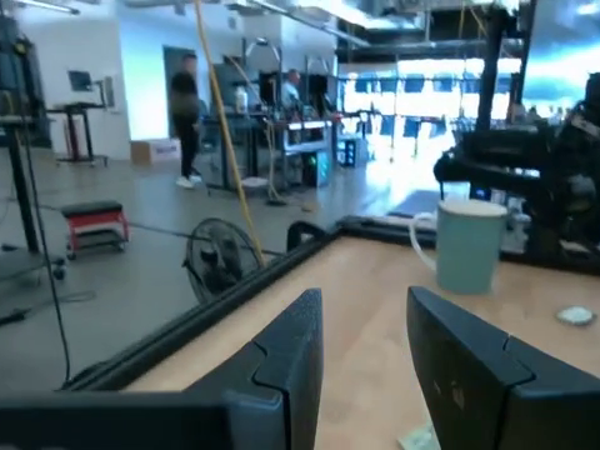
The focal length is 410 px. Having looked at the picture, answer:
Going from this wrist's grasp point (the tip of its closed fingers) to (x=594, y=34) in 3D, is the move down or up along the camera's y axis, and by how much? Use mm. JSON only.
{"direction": "up", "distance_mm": 554}

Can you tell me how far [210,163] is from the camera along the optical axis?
5640 mm

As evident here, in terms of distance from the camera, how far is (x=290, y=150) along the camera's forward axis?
501.4cm

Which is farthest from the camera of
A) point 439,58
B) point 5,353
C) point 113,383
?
point 439,58

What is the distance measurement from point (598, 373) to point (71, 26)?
21.758 ft

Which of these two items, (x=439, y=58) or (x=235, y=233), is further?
(x=439, y=58)

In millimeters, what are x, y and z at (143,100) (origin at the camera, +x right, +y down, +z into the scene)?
(-2206, -1758, 5865)

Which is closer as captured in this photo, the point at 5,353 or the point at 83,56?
the point at 5,353

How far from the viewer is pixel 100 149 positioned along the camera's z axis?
588.9cm

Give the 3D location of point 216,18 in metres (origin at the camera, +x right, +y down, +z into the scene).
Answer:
(-1.064, -2.670, 5.302)

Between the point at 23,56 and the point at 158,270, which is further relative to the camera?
the point at 158,270

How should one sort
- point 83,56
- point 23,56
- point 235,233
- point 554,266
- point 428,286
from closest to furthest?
point 428,286 → point 554,266 → point 235,233 → point 23,56 → point 83,56

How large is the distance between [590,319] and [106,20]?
6.473 m

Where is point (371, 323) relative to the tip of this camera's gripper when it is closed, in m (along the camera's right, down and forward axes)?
(0.070, 0.098, 0.374)

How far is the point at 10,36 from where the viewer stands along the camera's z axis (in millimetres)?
2235

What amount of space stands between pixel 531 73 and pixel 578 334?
0.921 m

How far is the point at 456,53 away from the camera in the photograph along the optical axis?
187.17 inches

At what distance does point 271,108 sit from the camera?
498.0 cm

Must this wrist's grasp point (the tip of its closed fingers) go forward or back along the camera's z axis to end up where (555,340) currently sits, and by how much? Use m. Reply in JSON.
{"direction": "forward", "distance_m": 0.329}

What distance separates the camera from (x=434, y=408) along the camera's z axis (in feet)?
0.281

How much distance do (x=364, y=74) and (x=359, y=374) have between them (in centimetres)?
526.1

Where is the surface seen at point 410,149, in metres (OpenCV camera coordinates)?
(1.424, -0.969, 5.126)

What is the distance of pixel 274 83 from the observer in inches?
198.98

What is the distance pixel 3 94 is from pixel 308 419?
307.4 cm

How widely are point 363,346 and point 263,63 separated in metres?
5.492

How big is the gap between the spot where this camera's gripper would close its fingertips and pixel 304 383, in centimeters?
4.1

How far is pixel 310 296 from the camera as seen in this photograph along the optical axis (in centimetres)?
10.0
